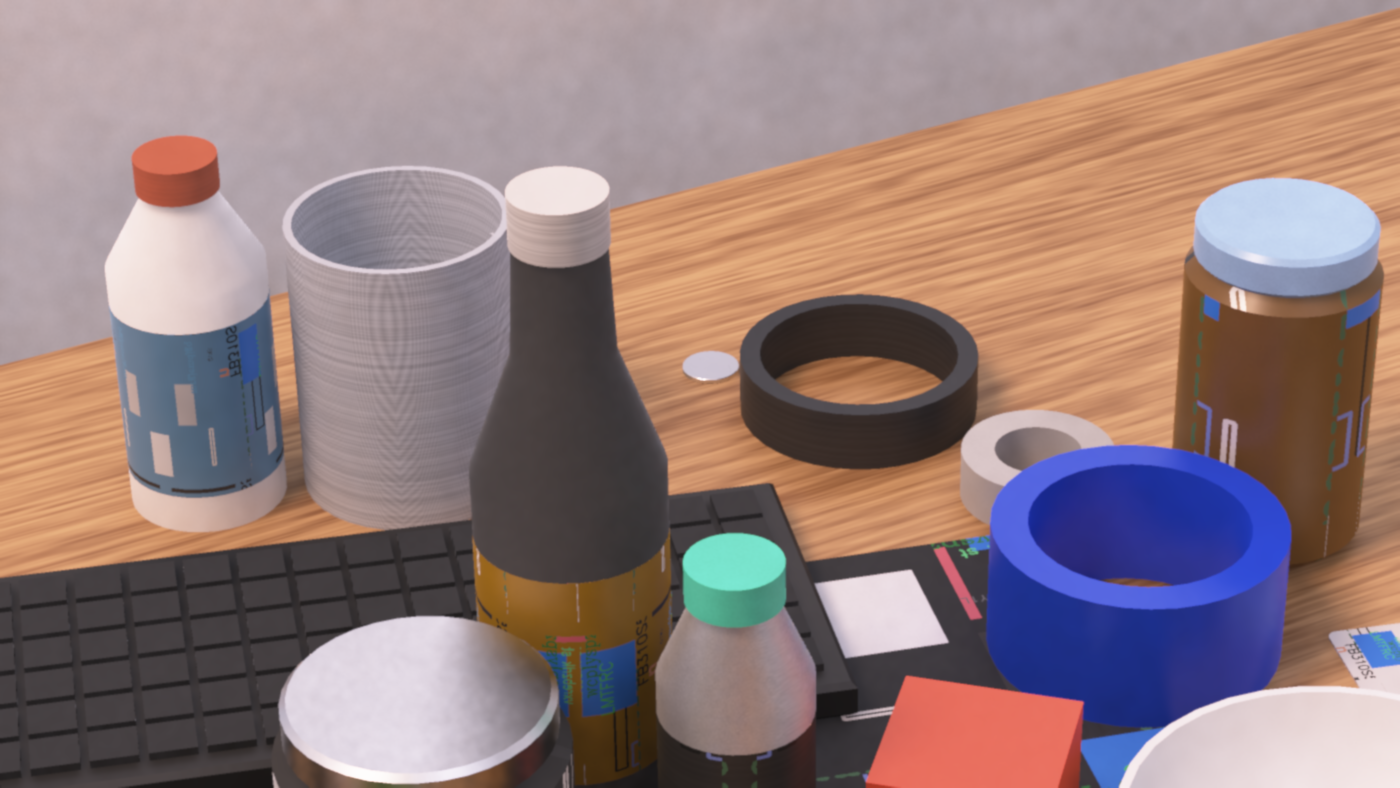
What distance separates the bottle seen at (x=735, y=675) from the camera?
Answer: 100cm
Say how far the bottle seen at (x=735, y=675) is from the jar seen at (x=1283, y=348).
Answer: 27cm
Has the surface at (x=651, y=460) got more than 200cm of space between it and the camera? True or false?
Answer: False
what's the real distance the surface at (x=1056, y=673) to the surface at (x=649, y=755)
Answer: 16cm
